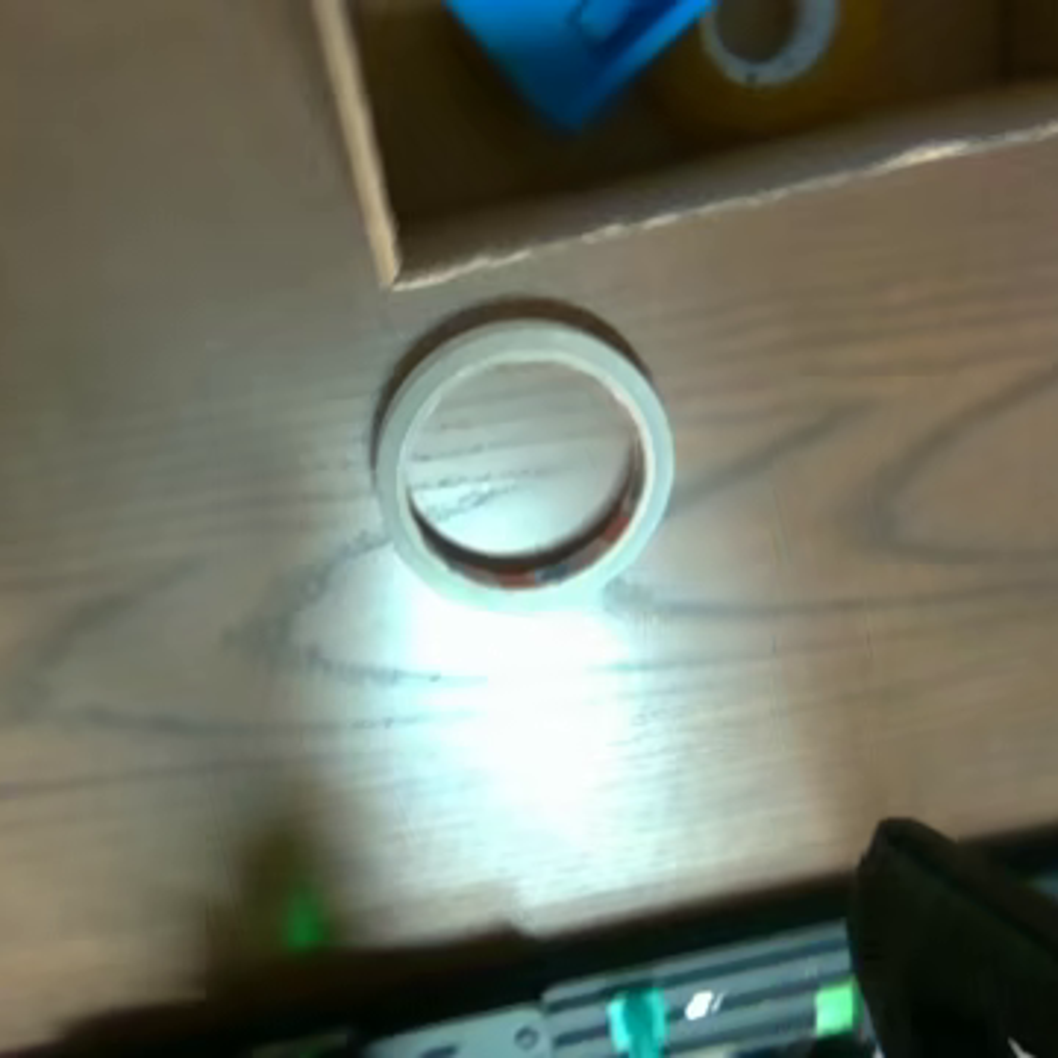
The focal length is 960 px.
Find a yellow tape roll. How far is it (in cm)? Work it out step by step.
Location: (762, 74)
Edges: (659, 69), (874, 69)
Size in the image = 874 - 659 = 215 px
Real size ≈ 6.1 cm
Depth = focal length * real size / size in the image = 960 * 6.1 / 215 = 27.2 cm
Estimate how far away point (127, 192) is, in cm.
26.6
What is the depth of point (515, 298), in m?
0.28
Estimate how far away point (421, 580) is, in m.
0.31
